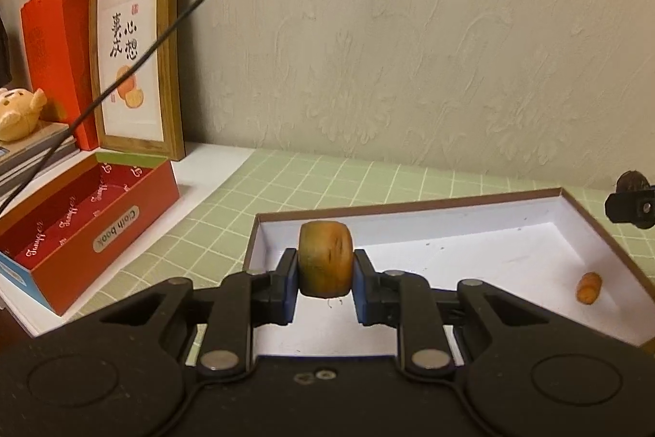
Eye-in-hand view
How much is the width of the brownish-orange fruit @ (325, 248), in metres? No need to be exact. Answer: Somewhere near 0.02 metres.
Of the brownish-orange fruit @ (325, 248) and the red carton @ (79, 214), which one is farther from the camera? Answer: The red carton is further away.
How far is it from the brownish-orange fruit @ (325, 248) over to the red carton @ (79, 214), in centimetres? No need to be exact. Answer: Somewhere around 46 centimetres.
